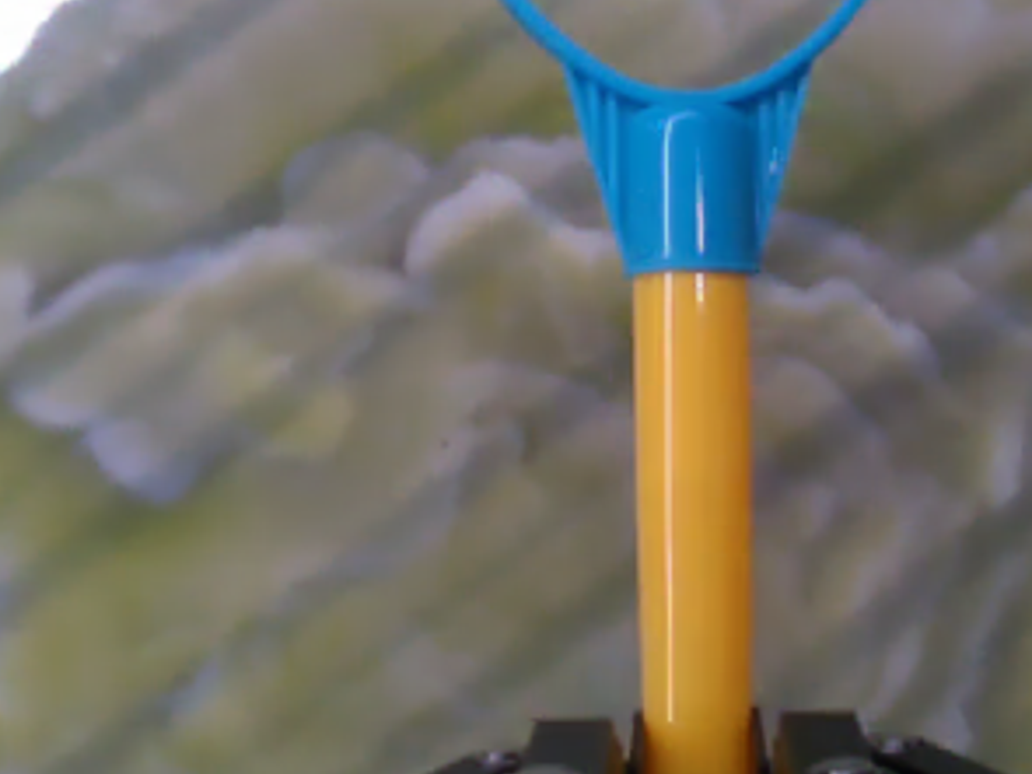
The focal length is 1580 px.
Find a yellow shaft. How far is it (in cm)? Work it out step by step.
Pixel: (694, 355)
Endpoints: (642, 534), (751, 532)
Apparent span = √((751 - 642)² + (534 - 532)²) = 109 px
Physical span ≈ 1.1 cm
Distance from the camera = focal length × physical span / apparent span = 1580 × 1.1 / 109 = 15.9 cm
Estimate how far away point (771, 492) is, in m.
0.35
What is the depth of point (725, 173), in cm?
16.2
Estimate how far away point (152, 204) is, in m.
0.36
